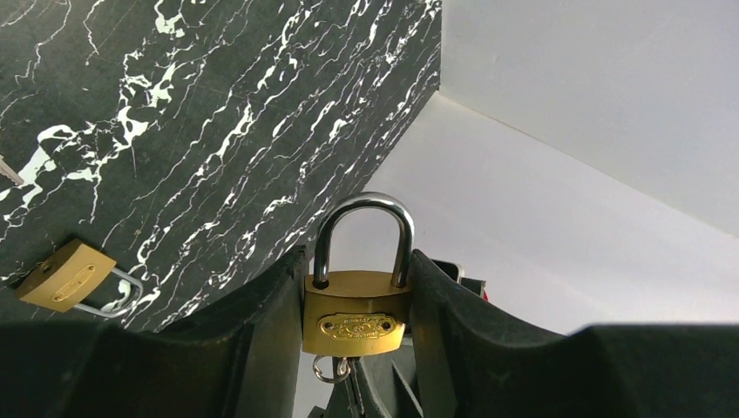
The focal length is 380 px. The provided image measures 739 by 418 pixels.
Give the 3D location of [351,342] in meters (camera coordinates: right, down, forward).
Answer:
(-0.004, 0.046, 0.133)

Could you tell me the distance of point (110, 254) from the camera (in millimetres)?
343

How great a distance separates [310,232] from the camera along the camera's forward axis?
68.2cm

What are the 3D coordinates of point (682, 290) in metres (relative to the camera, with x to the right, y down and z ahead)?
(0.555, 0.135, 0.644)

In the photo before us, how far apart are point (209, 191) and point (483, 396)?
399mm

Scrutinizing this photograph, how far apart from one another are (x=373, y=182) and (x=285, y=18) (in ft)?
1.557

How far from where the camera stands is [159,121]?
1.025 ft

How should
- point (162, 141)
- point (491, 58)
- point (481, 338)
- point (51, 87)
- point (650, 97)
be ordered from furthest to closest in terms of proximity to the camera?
point (491, 58)
point (650, 97)
point (162, 141)
point (51, 87)
point (481, 338)

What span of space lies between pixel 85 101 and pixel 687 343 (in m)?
0.326

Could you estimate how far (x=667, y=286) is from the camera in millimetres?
652

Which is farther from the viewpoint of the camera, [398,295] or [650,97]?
[650,97]

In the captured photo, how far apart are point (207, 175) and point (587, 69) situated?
1.870 feet

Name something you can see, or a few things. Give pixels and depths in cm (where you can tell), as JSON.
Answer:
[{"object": "steel shackle", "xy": [403, 248], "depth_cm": 12.8}, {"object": "wire key ring", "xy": [331, 371]}]

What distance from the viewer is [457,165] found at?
800 millimetres

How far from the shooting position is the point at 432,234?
75.9 centimetres

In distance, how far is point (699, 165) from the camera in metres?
0.599

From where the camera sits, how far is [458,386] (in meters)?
0.072

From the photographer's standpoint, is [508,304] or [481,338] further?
[508,304]
